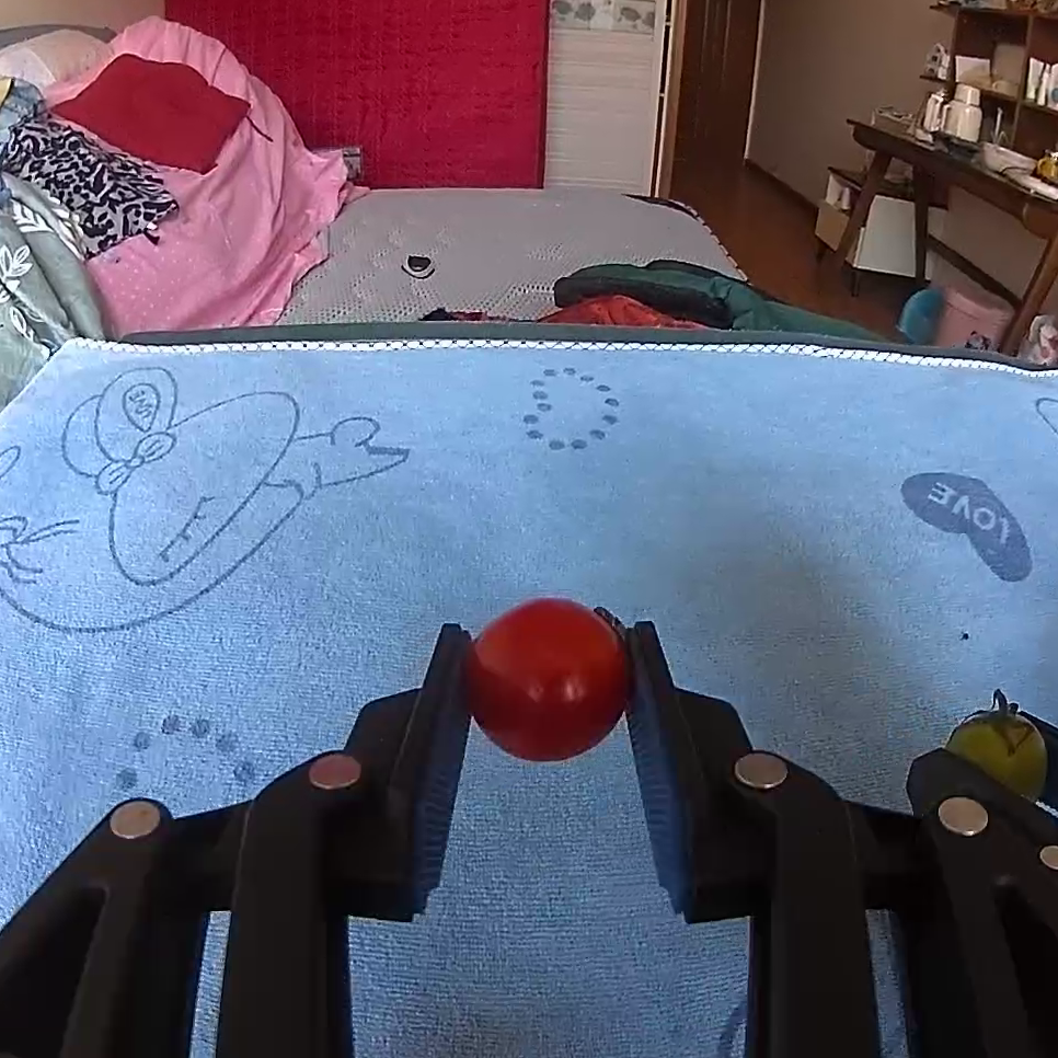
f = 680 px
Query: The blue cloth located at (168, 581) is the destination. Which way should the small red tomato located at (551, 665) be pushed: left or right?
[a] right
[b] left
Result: [b] left
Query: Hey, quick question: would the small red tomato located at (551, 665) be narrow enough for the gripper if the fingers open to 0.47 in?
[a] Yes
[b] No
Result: [b] No
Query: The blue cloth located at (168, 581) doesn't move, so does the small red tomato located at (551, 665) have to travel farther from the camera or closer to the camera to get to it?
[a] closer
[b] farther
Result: [b] farther
